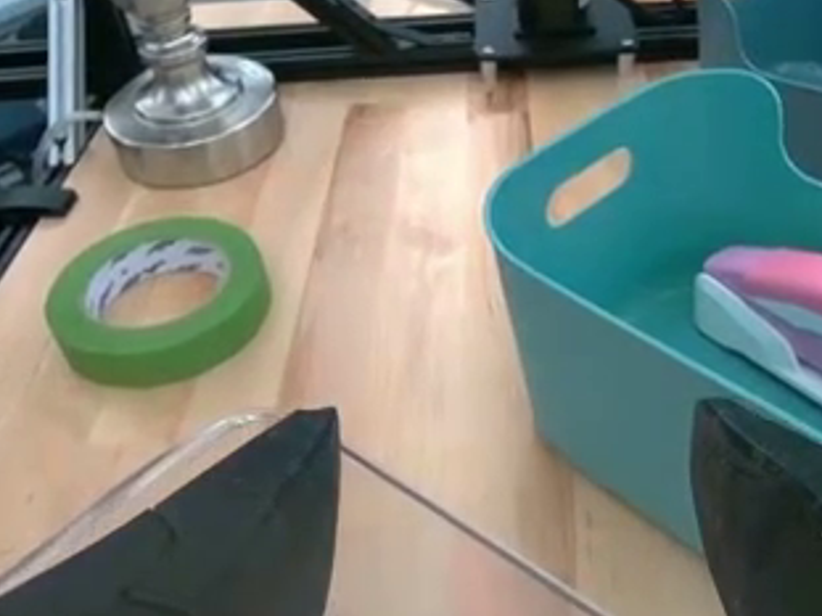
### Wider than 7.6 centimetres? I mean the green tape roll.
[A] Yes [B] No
[A]

